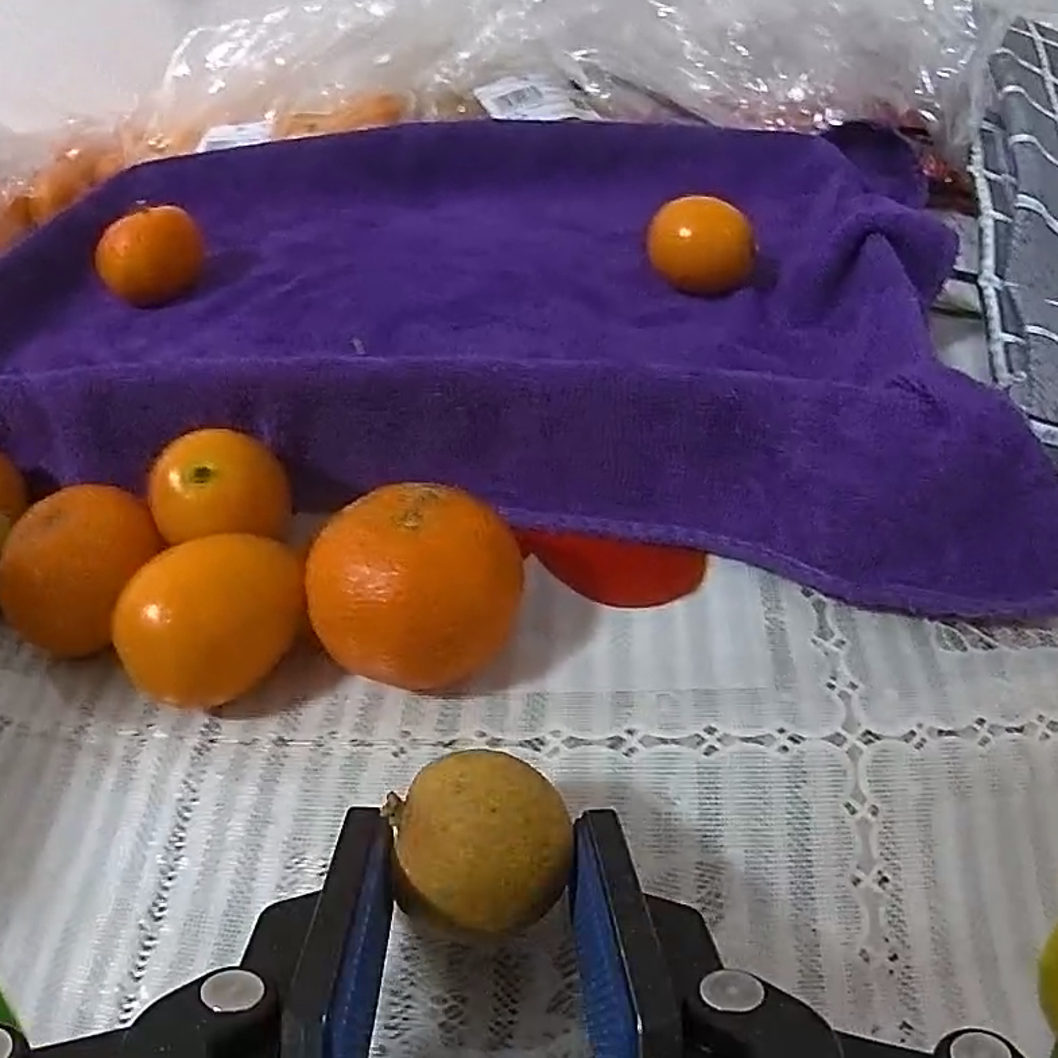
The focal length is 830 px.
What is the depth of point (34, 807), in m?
0.15
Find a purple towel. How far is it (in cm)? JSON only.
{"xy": [415, 303], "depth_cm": 25.7}
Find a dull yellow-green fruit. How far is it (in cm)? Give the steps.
Pixel: (483, 826)
Edges: (470, 751), (494, 937)
Size in the image = √((494 − 470)² + (937 − 751)²) = 188 px
Physical size ≈ 2.6 cm
Depth = focal length × physical size ÷ size in the image = 830 × 2.6 ÷ 188 = 11.5 cm
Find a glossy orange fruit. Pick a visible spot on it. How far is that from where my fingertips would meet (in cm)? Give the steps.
Where the fingertips would meet: pixel (488, 851), depth ≈ 12.9 cm
Glossy orange fruit: pixel (415, 577), depth ≈ 14.3 cm
Ahead = object depth − fingertip depth = 14.3 − 12.9 = 1.4 cm
Right of the fingertips ≈ -1.2 cm
Down from the fingertips ≈ -4.4 cm
Distance = √(ahead² + right² + down²) = √(1.4² + (-1.2)² + (-4.4)²) = 4.8 cm
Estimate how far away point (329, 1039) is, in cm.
7.3
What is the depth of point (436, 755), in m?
0.15
